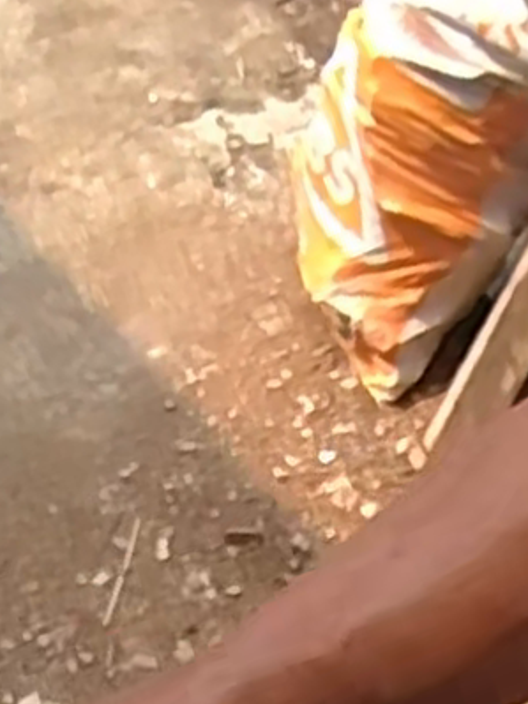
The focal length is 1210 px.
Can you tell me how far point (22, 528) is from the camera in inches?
59.89

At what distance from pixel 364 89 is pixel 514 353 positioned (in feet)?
1.274

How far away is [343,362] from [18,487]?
49.1cm

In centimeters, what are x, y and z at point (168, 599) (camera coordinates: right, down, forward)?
(-11.6, 29.8, 146.0)

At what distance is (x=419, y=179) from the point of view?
154.7 cm

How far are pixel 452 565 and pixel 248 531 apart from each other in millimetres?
1232

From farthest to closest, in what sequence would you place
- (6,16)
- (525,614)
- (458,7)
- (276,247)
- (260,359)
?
1. (6,16)
2. (276,247)
3. (260,359)
4. (458,7)
5. (525,614)

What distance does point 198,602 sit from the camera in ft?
4.769

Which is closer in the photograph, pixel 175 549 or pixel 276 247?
pixel 175 549

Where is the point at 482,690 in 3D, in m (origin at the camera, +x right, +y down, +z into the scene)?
(0.056, 0.087, 0.315)

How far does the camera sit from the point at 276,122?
7.035 ft

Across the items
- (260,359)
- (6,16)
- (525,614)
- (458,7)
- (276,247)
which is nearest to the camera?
(525,614)

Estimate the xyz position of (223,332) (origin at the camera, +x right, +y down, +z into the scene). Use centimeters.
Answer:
(-6.1, -2.9, 179.5)

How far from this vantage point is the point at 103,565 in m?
1.494

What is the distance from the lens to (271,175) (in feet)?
6.719

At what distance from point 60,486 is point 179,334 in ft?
1.077

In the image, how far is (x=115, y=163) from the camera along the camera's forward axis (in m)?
2.069

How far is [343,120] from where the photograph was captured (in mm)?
1545

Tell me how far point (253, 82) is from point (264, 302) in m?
0.593

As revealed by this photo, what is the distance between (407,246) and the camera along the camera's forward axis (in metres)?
1.593

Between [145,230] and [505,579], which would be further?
[145,230]

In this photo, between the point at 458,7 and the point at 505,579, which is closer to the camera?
the point at 505,579

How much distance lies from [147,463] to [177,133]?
757 millimetres
